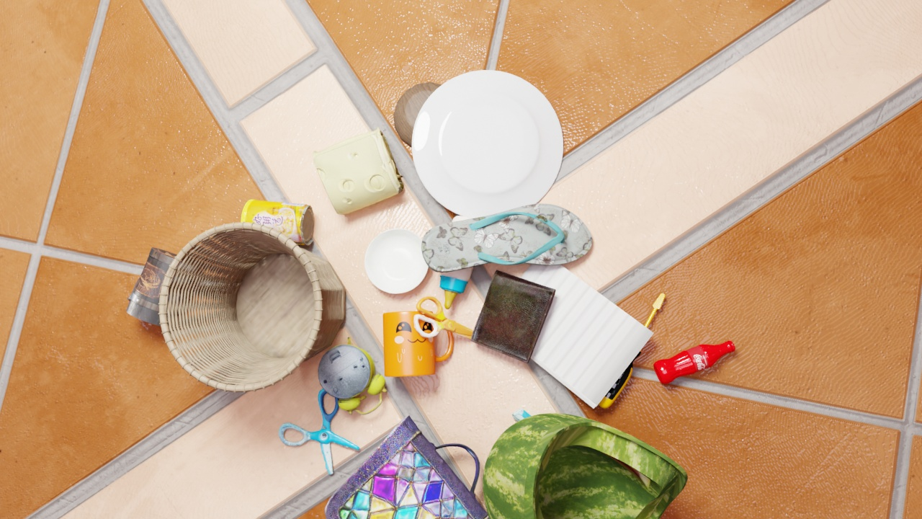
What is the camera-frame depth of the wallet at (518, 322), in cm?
101.1
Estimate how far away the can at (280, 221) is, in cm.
106.3
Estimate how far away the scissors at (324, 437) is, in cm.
104.4
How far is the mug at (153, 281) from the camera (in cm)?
107.5
